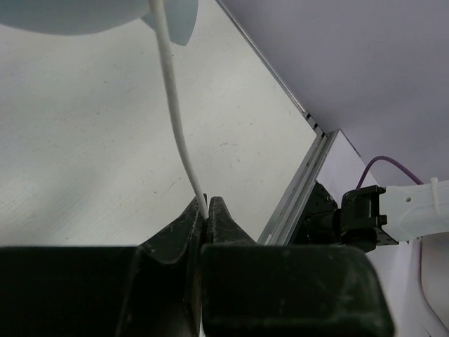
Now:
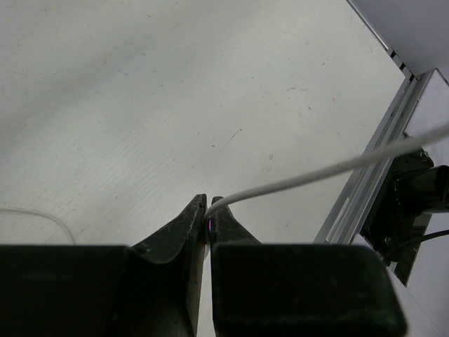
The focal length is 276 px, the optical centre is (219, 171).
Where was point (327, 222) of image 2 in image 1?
hidden
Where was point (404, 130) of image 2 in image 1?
[315, 178]
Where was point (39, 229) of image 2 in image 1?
out of view
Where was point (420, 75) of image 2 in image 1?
[329, 133]
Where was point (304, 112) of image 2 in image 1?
[233, 163]
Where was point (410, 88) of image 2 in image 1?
[322, 143]
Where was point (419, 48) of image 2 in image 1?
[327, 113]
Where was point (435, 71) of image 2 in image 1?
[339, 131]
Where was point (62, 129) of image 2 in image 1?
[20, 177]
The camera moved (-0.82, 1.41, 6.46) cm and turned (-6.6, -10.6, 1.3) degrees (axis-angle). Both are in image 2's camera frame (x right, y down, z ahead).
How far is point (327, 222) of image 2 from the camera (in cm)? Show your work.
Same point in image 1: hidden, so can't triangulate
Depth by eye ~ 34.2 cm
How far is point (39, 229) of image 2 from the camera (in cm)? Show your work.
Same point in image 1: out of view, so can't triangulate
Depth by eye ~ 21.7 cm
